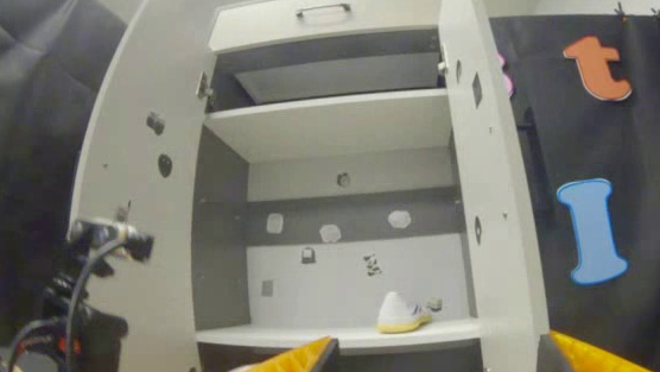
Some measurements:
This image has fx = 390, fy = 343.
Determine whether the spot at pixel (647, 316) or the spot at pixel (496, 258) is closer to the camera. Reply in plain English.
Answer: That would be the spot at pixel (496, 258).
I'm trying to tell which is farther from the camera, the spot at pixel (420, 175) or the spot at pixel (160, 196). Reply in plain English.
Answer: The more distant is the spot at pixel (420, 175).
please estimate depth for the spot at pixel (595, 170)
Reply in plain English.
Answer: The camera is 84.2 centimeters from the spot at pixel (595, 170).
Please report the distance between the lens and the spot at pixel (181, 90). Reply in plain English.
Answer: I'd say 61.6 centimeters.
What's the straight distance from the spot at pixel (496, 258) over to the spot at pixel (160, 196)? Reply in plain English.
Answer: I get 48.2 centimeters.
